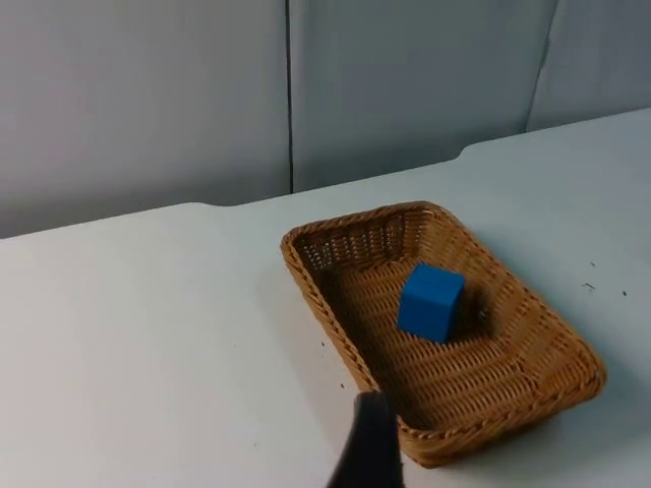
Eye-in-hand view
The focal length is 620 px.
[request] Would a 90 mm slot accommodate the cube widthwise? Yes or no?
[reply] yes
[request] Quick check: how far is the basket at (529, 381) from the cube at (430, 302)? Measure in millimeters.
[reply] ~113 mm
